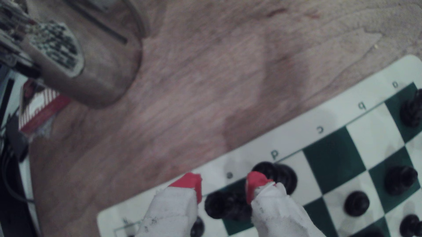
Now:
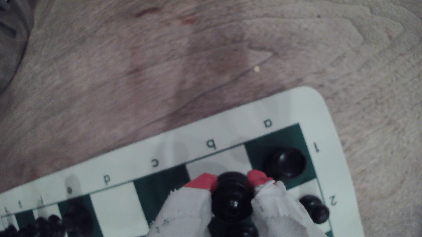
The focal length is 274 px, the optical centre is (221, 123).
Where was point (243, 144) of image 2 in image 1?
[384, 102]
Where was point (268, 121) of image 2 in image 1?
[394, 83]
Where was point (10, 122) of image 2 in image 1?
[134, 128]
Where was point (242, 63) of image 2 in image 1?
[365, 43]
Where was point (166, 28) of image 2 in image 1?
[298, 23]
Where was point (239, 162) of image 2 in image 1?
[384, 117]
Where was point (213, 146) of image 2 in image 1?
[363, 107]
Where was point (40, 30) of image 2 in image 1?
[157, 39]
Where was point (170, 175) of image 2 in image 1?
[335, 137]
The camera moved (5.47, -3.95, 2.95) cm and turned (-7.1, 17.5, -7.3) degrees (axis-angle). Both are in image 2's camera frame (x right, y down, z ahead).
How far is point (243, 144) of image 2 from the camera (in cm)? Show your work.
Match in image 1: (384, 102)
Lens distortion: too large to triangulate
Depth by eye: about 16.7 cm
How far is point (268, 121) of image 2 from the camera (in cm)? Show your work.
Match in image 1: (394, 83)
Lens distortion: too large to triangulate
Depth by eye: about 16.9 cm
